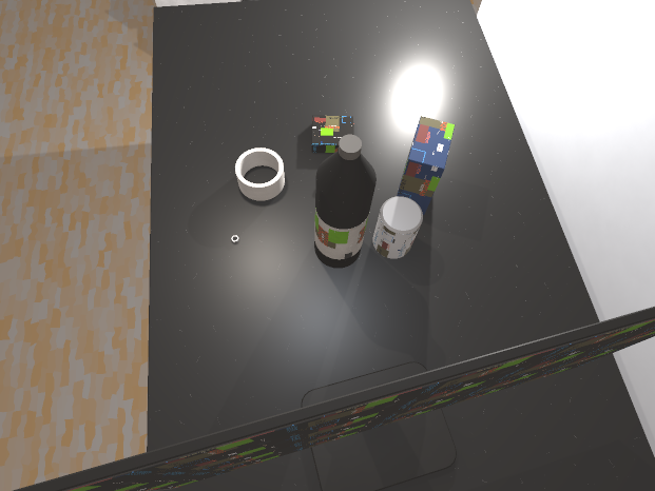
Less than 280 millimetres from the camera: is that where the bottle near 343,203 is?
(1) Yes (2) No
-> 2
Less than 1000 millimetres from the camera: is that where the monitor near 368,450 is?
(1) No (2) Yes
-> 2
Less than 400 millimetres from the camera: is that where the box near 330,132 is?
(1) Yes (2) No
-> 2
